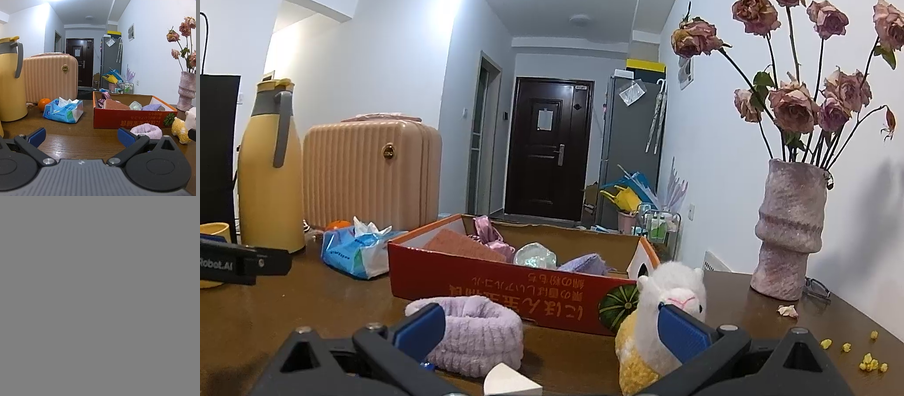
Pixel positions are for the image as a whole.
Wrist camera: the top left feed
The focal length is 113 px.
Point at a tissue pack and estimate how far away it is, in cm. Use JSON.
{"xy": [64, 111], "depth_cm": 38.4}
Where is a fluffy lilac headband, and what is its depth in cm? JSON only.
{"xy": [147, 130], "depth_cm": 25.2}
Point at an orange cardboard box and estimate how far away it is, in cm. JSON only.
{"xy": [127, 119], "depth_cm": 33.1}
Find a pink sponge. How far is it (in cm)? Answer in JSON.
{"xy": [115, 104], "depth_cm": 37.8}
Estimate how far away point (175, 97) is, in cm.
81.9
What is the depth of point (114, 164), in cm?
5.6
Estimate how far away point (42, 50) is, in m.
2.438
